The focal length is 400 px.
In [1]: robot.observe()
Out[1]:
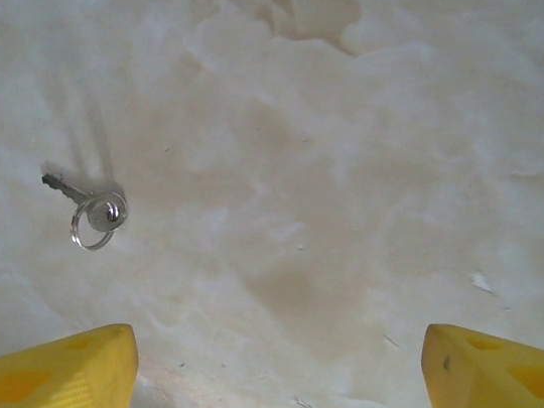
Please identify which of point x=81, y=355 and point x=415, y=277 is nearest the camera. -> point x=81, y=355
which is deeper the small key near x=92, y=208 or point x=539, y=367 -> the small key near x=92, y=208
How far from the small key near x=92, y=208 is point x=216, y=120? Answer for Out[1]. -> 6.2cm
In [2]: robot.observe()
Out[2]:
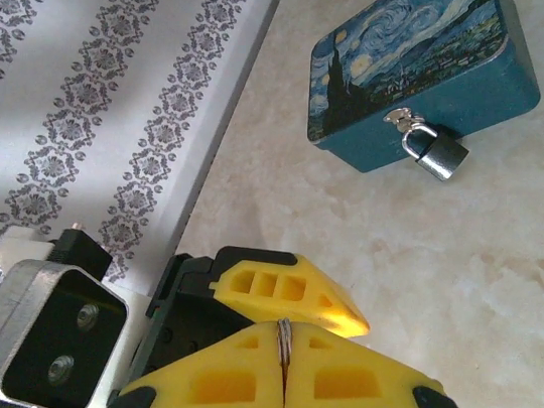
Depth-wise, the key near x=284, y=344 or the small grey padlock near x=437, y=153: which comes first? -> the key
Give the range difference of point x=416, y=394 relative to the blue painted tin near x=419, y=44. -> -23.6cm
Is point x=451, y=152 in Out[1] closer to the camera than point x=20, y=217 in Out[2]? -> yes
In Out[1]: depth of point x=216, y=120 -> 16.4cm
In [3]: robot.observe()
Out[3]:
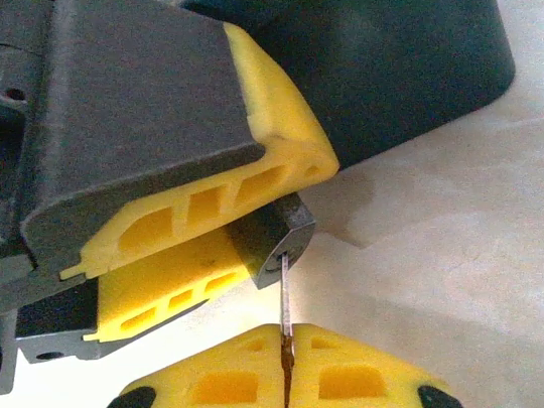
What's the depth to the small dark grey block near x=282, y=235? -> 9.7cm
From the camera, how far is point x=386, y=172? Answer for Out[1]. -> 16.0cm
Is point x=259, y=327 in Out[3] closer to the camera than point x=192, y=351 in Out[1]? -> yes
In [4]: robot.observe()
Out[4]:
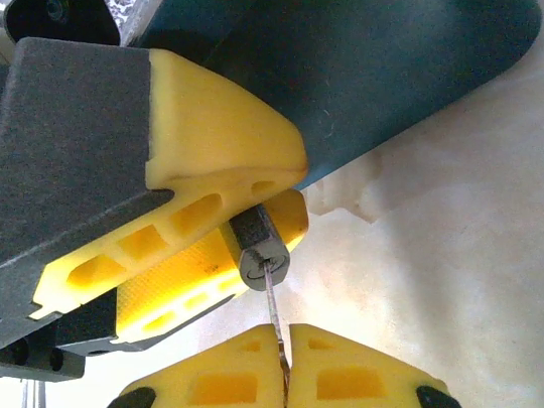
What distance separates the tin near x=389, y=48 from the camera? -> 8.8cm
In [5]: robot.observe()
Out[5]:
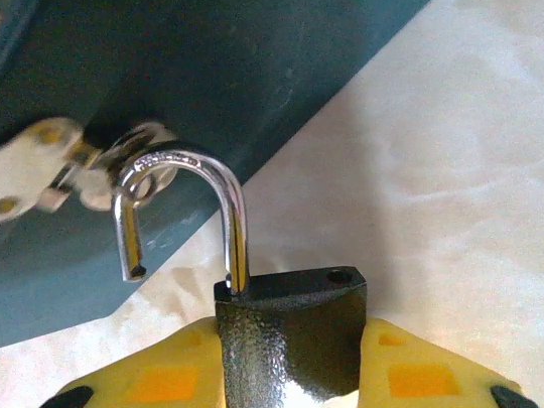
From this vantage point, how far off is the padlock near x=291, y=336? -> 8.0cm
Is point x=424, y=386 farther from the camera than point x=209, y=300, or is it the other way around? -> point x=209, y=300
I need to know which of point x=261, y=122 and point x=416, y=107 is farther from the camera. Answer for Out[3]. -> point x=416, y=107
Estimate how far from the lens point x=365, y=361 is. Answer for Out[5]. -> 7.3cm
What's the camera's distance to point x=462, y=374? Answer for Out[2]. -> 26.6cm
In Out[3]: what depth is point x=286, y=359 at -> 7.4cm
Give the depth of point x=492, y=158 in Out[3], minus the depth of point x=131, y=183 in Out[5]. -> 3.6cm
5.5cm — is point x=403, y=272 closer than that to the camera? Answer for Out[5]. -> no
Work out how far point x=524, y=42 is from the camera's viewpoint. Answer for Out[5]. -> 8.2cm
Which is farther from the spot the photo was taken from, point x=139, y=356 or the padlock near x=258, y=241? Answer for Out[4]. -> point x=139, y=356
